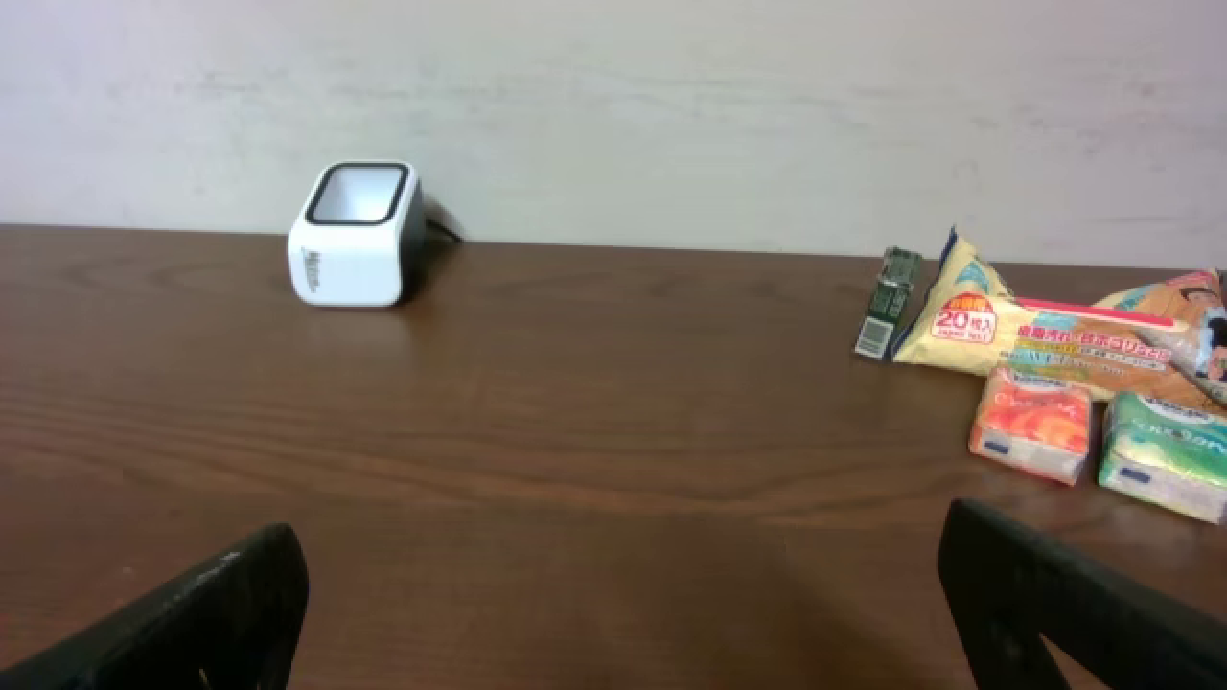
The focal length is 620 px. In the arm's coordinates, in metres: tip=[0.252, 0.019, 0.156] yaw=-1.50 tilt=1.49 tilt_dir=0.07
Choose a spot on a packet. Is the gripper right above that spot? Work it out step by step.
Packet: at (1164, 439)
Going straight down, the gripper lands: below the image
Error right in the image ≈ 0.300 m
Error up in the image ≈ 0.199 m
Image right, in the arm's axes = (cos(yaw), sin(yaw)) = (cos(-1.50), sin(-1.50)) = (0.071, -0.997)
Image up, in the arm's axes = (-sin(yaw), cos(yaw)) = (0.997, 0.071)
Move = error right × image right + error up × image up = 0.300 × (0.071, -0.997) + 0.199 × (0.997, 0.071) = (0.220, -0.285) m
New position = tip + move = (0.252, 0.019) + (0.220, -0.285) = (0.472, -0.266) m
Distance to move = √(0.220² + (-0.285)²) = 0.360 m
Lined up (within 0.02 m)? 0.360 ≥ 0.02, so no
